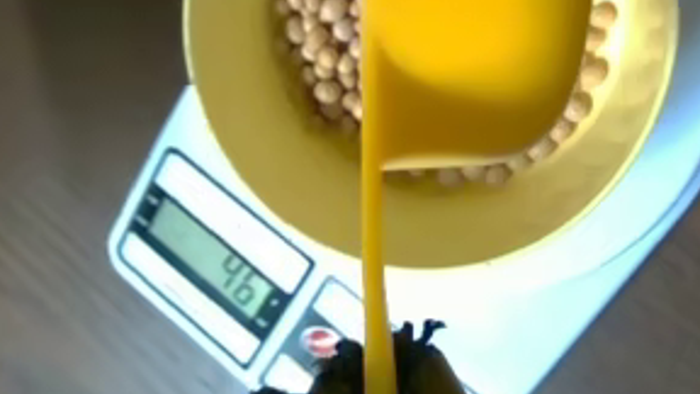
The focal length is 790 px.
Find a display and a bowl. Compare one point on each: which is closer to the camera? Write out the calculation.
Display: at (217, 266), depth ≈ 28.4 cm
Bowl: at (460, 227), depth ≈ 20.2 cm
Comparison: 20.2 < 28.4
Answer: bowl
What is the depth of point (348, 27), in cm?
21.7
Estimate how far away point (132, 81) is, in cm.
30.5
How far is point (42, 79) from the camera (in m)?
0.32
